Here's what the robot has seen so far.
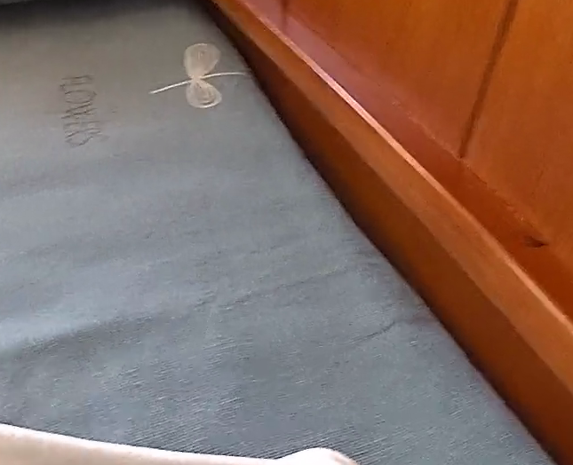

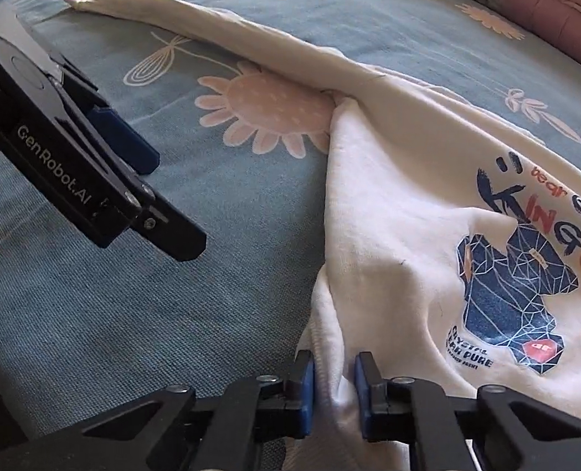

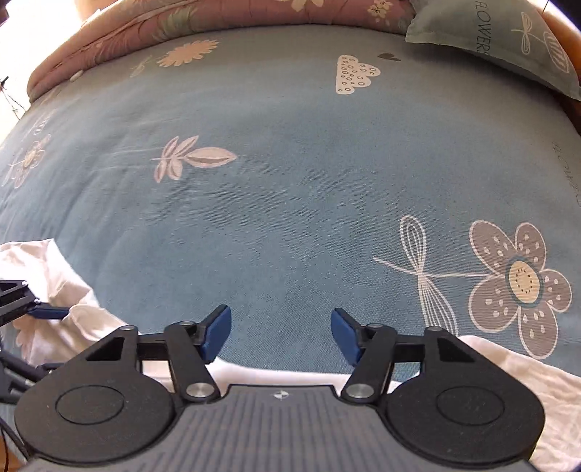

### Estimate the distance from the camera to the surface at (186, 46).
The surface at (186, 46) is at a depth of 49.7cm.

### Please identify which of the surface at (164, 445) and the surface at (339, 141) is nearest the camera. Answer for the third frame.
In the comparison between the surface at (164, 445) and the surface at (339, 141), the closer to the camera is the surface at (164, 445).

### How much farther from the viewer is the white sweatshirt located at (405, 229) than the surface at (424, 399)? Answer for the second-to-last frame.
Along the viewing axis, the white sweatshirt located at (405, 229) lies beyond the surface at (424, 399) by 10.3cm.

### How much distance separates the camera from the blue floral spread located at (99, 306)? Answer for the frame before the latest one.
The z-distance from the camera to the blue floral spread located at (99, 306) is 19.1cm.

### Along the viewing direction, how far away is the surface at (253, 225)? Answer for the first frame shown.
Along the camera's viewing axis, the surface at (253, 225) is 37.8cm out.

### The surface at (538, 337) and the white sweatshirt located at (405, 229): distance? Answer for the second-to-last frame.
The real-world distance between the surface at (538, 337) and the white sweatshirt located at (405, 229) is approximately 10.2cm.

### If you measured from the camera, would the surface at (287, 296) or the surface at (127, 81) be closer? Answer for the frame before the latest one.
Of the surface at (287, 296) and the surface at (127, 81), the one in front from the camera's view is the surface at (287, 296).

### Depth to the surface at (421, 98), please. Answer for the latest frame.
Along the camera's viewing axis, the surface at (421, 98) is 30.5cm out.

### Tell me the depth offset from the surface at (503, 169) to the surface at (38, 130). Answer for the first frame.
The surface at (38, 130) is more remote from the camera than the surface at (503, 169) by 19.1cm.

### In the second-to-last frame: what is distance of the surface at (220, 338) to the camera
Along the camera's viewing axis, the surface at (220, 338) is 18.7cm out.

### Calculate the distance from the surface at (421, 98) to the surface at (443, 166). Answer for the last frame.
The direct distance between the surface at (421, 98) and the surface at (443, 166) works out to 13.4cm.

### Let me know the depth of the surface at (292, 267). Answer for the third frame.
In camera coordinates, the surface at (292, 267) has a depth of 23.0cm.

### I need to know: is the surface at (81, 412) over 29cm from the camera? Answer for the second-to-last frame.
No

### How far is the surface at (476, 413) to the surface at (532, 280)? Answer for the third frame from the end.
Between the surface at (476, 413) and the surface at (532, 280), the distance is 7.1cm.

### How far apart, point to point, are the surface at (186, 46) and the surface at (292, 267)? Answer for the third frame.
The distance separating the surface at (186, 46) and the surface at (292, 267) is roughly 62.9cm.

